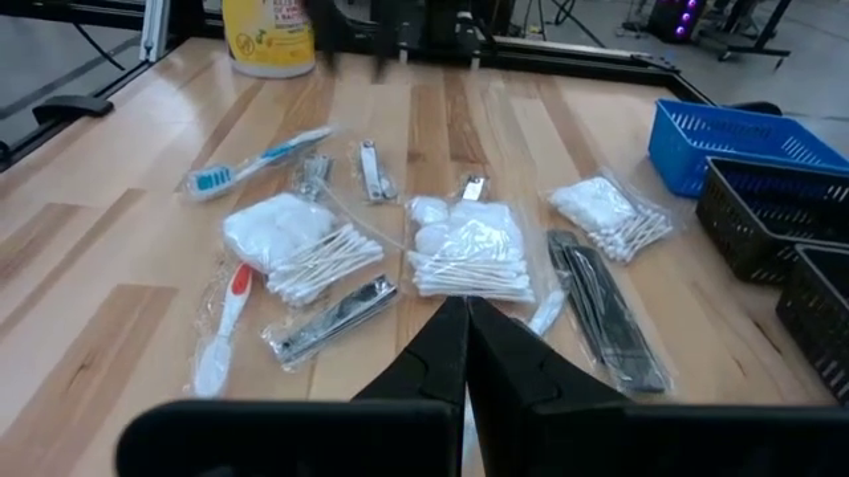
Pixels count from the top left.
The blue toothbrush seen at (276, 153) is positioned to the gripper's left.
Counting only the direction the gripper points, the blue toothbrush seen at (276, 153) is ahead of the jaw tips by 29.4 centimetres.
